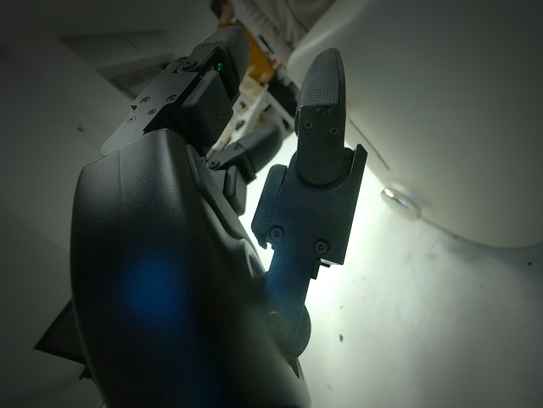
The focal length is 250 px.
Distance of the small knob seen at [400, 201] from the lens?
165 millimetres
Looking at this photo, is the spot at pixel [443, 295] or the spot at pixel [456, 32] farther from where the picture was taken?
The spot at pixel [443, 295]
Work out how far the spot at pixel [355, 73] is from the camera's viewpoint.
119 millimetres
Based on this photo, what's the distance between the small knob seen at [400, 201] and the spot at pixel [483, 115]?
74 millimetres
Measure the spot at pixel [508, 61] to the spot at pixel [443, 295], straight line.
132 millimetres
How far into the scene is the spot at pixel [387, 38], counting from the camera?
99 millimetres
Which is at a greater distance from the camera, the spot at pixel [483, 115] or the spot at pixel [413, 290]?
The spot at pixel [413, 290]
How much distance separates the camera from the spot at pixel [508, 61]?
83 millimetres
